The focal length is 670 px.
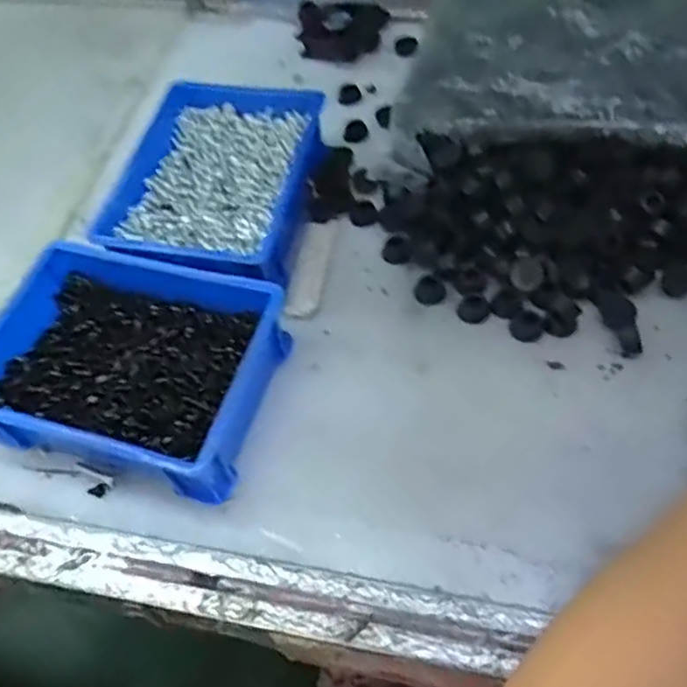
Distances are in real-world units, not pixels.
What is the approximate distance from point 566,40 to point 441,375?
287 mm

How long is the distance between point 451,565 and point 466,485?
0.053 meters

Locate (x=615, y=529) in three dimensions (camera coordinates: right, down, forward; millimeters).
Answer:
(169, 115, 418)

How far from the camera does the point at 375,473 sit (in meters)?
0.457

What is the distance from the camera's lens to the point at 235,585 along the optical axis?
0.423m

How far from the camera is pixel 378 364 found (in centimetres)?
49.9

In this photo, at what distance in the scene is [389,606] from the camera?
0.409 metres

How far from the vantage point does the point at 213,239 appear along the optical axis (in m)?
0.523

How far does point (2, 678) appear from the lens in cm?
104.6

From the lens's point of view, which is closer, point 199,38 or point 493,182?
point 493,182

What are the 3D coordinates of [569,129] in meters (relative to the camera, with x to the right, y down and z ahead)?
(0.176, -0.167, 0.517)

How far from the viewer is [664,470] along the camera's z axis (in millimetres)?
436

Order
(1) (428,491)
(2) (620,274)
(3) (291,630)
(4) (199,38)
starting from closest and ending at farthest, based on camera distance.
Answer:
(3) (291,630) < (1) (428,491) < (2) (620,274) < (4) (199,38)

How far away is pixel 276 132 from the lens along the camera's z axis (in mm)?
585

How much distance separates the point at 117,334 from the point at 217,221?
4.62 inches

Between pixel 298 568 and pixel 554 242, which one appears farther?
pixel 554 242

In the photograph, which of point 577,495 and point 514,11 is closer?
point 577,495

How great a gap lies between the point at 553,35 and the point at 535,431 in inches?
12.41

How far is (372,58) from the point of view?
67.1 centimetres

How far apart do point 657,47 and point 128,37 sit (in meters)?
0.536

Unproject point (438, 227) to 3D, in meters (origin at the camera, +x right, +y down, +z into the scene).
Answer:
(0.076, -0.093, 0.531)

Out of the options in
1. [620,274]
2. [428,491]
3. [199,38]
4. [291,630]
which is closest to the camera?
[291,630]

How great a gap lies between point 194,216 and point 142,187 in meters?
0.056
